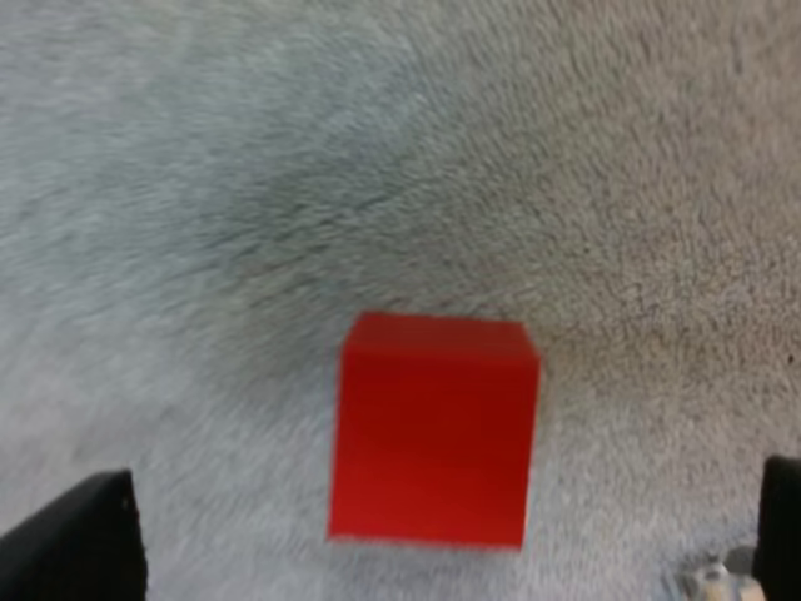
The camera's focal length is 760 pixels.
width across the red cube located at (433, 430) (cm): 4.0
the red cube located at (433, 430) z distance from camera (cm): 15.3
